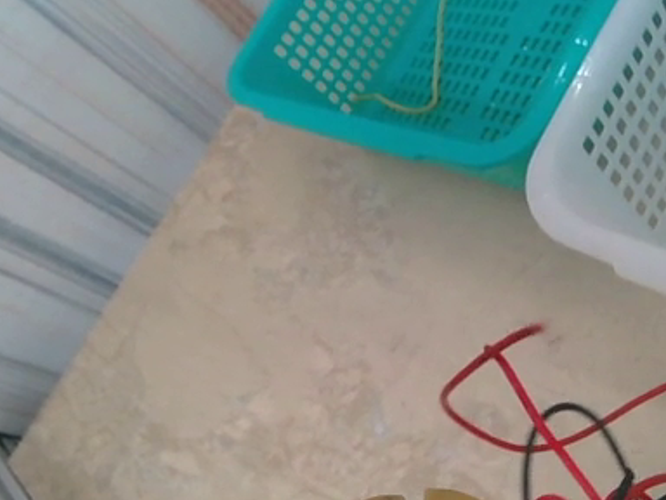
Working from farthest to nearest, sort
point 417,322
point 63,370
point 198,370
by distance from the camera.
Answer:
point 63,370 > point 198,370 > point 417,322

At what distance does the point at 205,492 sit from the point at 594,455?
0.906 feet

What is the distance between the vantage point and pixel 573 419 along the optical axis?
35.1cm

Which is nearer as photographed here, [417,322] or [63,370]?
[417,322]

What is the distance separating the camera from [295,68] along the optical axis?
0.52 metres

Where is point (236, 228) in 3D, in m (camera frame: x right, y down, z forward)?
(-0.080, -0.018, 0.593)

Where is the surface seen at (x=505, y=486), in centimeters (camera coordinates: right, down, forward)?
(9.4, 12.9, 35.7)

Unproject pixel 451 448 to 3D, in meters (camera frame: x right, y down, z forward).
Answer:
(0.069, 0.115, 0.386)

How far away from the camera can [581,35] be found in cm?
32.4

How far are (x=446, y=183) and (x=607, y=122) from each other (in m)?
0.17

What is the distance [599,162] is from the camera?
1.044 ft

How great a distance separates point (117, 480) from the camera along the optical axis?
0.55 metres

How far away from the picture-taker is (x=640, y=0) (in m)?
0.31

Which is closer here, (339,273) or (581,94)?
(581,94)

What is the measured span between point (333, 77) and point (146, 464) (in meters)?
0.33

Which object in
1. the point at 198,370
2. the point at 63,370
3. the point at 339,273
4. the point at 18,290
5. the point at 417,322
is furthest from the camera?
the point at 63,370

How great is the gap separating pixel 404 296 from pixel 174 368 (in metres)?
0.21

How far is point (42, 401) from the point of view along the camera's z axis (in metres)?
0.72

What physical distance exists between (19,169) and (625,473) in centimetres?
55.7

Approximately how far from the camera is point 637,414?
33.1 centimetres

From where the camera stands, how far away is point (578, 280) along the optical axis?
38.4cm

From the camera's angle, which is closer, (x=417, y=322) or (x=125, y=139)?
(x=417, y=322)

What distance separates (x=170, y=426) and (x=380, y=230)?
222 millimetres
